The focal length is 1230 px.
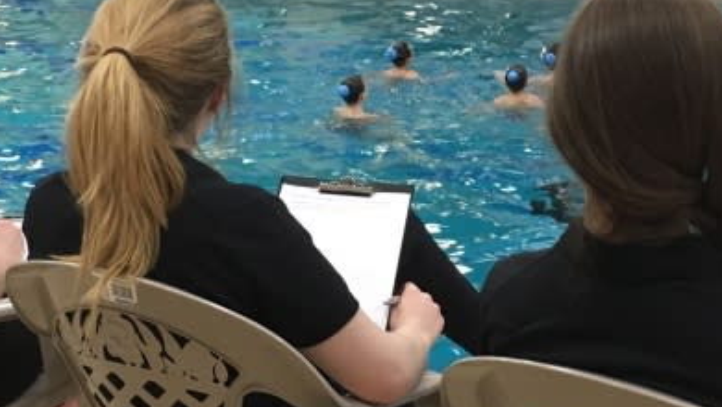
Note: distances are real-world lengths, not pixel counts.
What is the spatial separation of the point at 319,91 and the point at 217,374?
6.73 metres

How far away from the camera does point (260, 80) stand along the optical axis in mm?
8727

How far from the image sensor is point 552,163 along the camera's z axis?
6.44 m

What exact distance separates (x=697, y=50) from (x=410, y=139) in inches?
226

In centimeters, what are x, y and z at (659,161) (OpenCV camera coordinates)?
(33, -5, 136)

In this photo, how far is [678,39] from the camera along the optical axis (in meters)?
1.34

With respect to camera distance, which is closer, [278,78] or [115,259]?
[115,259]

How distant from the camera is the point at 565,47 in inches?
55.1

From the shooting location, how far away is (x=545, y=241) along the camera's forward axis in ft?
18.0

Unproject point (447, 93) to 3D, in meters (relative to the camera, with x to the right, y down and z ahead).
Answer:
(0.56, -0.72, 8.07)

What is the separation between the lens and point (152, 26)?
177 cm

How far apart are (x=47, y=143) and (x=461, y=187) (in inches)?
104

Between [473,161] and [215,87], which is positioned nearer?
[215,87]

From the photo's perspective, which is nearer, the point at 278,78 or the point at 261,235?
the point at 261,235

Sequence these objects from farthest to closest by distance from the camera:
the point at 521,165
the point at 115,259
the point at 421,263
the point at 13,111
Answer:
the point at 13,111
the point at 521,165
the point at 421,263
the point at 115,259

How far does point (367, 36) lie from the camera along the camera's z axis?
403 inches

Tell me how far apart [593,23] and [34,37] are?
9.95 metres

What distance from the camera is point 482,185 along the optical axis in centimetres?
627

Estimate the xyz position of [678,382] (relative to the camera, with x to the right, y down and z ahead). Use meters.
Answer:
(0.35, 0.20, 1.37)

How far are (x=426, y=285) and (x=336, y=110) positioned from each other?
5449 mm

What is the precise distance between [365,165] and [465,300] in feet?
14.6

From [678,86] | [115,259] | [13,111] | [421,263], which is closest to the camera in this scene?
[678,86]

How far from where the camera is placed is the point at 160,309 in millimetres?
1622
